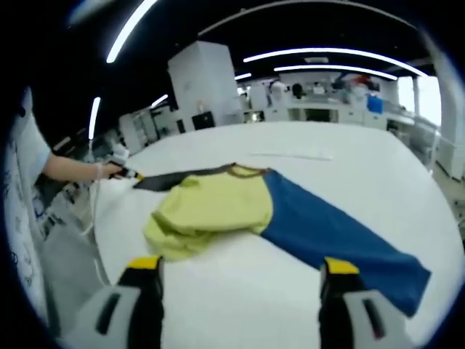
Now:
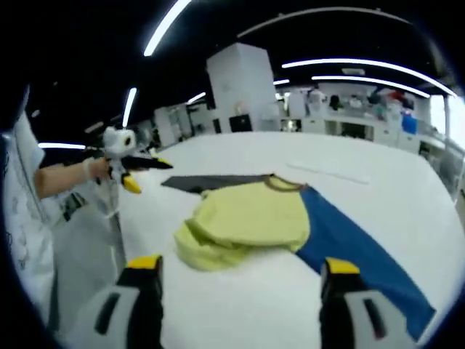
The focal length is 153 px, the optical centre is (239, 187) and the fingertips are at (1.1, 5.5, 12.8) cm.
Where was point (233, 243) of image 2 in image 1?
[197, 230]
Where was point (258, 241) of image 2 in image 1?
[221, 227]
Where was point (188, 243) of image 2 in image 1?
[155, 235]
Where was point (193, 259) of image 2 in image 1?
[160, 251]
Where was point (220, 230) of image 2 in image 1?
[184, 220]
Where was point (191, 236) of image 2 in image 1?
[158, 229]
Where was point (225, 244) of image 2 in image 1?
[189, 233]
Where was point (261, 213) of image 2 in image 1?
[224, 200]
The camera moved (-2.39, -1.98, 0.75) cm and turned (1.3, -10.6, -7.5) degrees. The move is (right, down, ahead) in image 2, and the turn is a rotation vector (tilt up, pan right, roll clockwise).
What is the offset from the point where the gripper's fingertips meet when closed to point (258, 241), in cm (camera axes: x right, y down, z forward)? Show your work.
Match in image 1: (221, 227)
Lens distortion: too large to triangulate
Depth ≈ 23.4 cm
Right of the camera ≈ 3.1 cm
Down from the camera ≈ 8.8 cm
From the fingertips = (right, down, depth) - fingertips = (3.1, 8.8, 23.4) - (1.1, 5.5, 12.8) = (2.0, 3.3, 10.6) cm
Is that point where the fingertips would close? no
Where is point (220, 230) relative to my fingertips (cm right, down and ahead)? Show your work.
Match in image 1: (184, 220)
Lens distortion: small
Without the rotation = (184, 220) rotated by (-1.3, 10.6, 7.5) degrees = (210, 217)
Disparity in y = 217 - 230 = -13 px
Pixels from centre = 217 - 187 = 30 px
Depth = (focal length · move down - pixels from centre · move ahead) / disparity = (153 · (-1.98) - 30 · 0.75) / (-13) = (-302.94 - 22.5) / (-13) = -325.44 / (-13) = 25.0 cm
Right of the camera ≈ -3.2 cm
Down from the camera ≈ 7.4 cm
From the fingertips = (right, down, depth) - fingertips = (-3.2, 7.4, 25.0) - (1.1, 5.5, 12.8) = (-4.3, 1.9, 12.2) cm
Is that point where the fingertips would close? no
